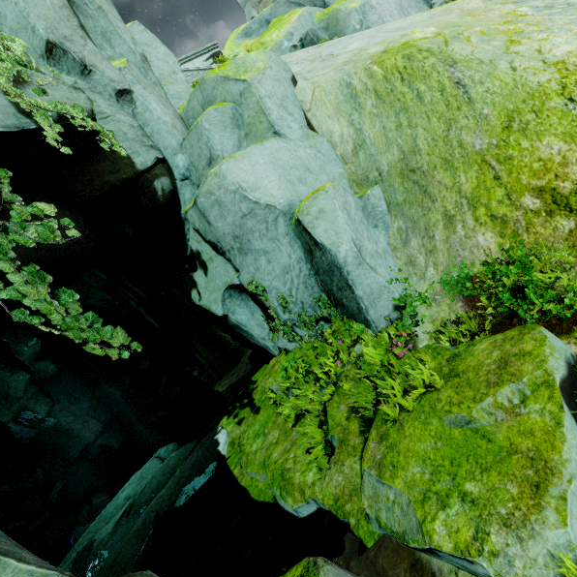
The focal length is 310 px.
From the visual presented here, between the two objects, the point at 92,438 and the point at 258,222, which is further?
the point at 92,438

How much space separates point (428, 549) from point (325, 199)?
4.80 meters

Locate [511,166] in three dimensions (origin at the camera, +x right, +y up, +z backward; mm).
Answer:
(3395, 1871, -4750)

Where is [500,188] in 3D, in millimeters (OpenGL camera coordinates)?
(3280, 1561, -4841)

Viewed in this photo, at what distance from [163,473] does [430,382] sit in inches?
460

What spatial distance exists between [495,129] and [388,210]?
2.03 metres

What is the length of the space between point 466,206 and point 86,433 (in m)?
24.6

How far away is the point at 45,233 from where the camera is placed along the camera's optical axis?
3.11 m

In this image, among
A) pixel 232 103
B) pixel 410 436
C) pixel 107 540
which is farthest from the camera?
pixel 107 540

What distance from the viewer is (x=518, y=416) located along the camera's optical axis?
289 centimetres

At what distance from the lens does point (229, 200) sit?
19.9 feet

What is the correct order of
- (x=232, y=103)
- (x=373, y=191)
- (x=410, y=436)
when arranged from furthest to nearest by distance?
(x=232, y=103) > (x=373, y=191) > (x=410, y=436)

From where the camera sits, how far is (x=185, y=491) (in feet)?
29.0

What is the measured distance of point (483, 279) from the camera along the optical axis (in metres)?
4.82

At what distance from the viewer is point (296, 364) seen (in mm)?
6957

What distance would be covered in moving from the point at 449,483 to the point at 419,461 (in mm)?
376

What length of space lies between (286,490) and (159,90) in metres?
8.85

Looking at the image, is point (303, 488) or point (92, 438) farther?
point (92, 438)

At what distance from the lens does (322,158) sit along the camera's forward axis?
6478mm

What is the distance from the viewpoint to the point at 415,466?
320 centimetres

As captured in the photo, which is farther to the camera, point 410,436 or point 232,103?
point 232,103

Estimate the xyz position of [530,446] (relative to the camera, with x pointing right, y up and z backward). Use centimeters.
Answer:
(202, -132, -264)

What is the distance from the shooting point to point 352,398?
159 inches
